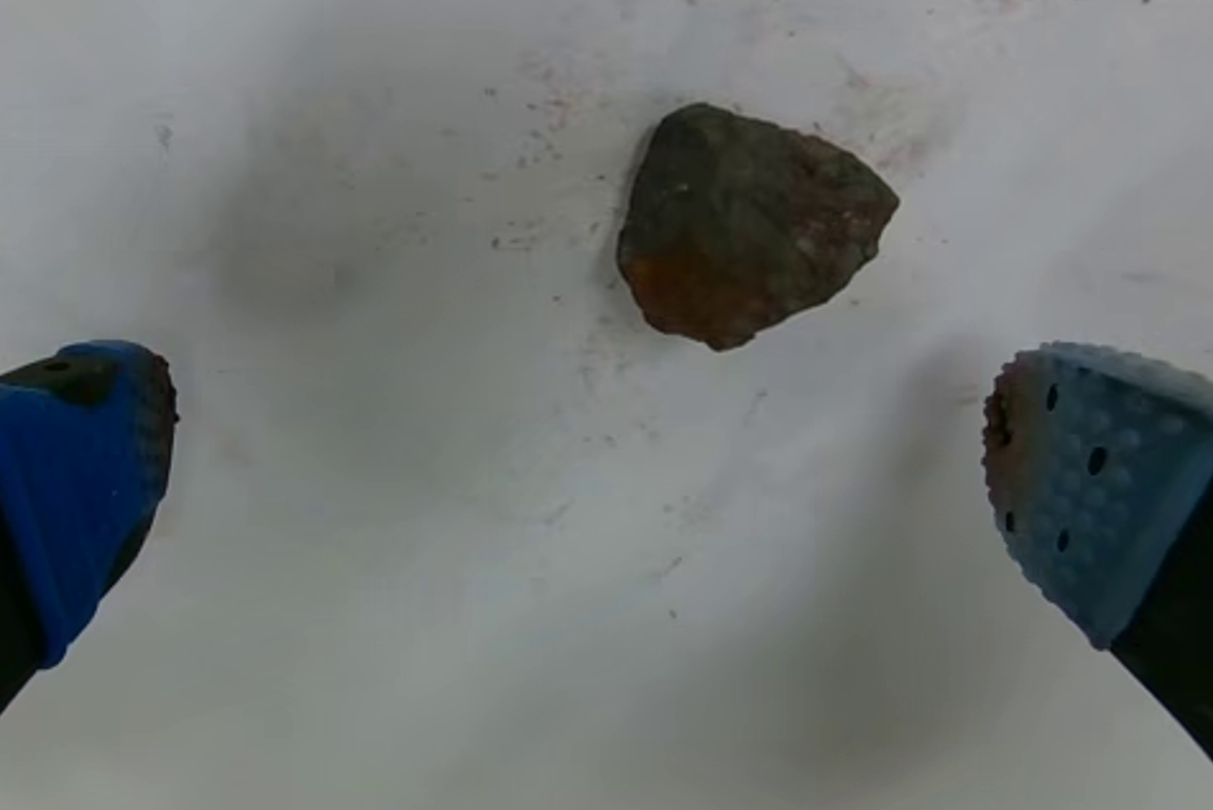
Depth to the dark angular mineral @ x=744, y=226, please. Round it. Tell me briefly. Roughly 0.10 metres.
